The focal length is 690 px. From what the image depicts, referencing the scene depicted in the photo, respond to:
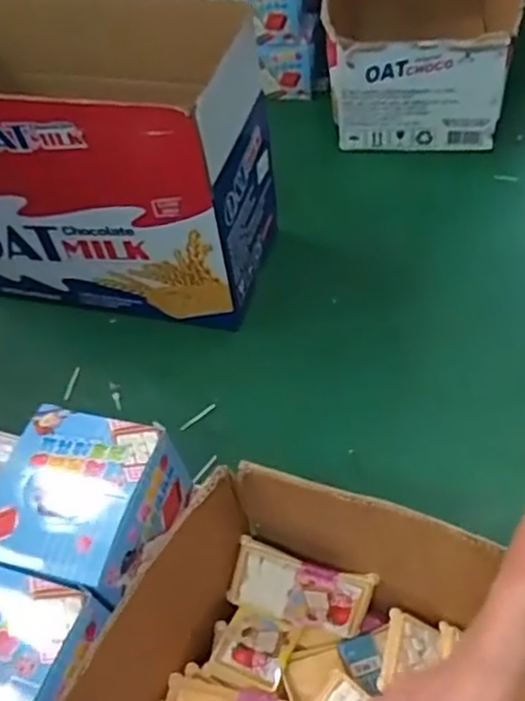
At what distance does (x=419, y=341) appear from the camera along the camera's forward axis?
127.0cm

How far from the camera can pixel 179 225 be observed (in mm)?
1087

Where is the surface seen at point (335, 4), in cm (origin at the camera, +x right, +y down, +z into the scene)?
(15.5, -72.4, 153.0)

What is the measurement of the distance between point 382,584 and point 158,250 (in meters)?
0.693

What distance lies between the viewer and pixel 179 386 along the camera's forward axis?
118.7 centimetres

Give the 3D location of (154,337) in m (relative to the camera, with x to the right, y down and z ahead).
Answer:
(-0.198, -0.021, 1.277)

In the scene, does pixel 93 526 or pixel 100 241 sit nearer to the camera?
pixel 93 526

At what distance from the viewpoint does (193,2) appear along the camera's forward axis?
111.7 cm

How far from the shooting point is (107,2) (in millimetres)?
1124

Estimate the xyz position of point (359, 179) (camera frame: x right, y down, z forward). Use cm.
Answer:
(21.0, -36.3, 151.7)

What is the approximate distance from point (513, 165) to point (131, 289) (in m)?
0.825

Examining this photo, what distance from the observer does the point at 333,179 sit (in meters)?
1.524

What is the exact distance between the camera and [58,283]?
1.298 meters

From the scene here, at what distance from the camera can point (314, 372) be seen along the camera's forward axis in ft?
4.066

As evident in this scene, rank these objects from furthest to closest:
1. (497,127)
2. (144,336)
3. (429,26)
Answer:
(429,26), (497,127), (144,336)

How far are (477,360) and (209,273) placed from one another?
1.668ft

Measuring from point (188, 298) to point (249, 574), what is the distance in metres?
0.643

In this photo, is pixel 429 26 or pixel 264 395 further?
pixel 429 26

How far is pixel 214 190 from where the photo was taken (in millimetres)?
1046

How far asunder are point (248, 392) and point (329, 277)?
0.997ft

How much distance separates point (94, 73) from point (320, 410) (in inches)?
27.40

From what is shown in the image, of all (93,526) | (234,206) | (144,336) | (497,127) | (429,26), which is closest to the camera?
(93,526)
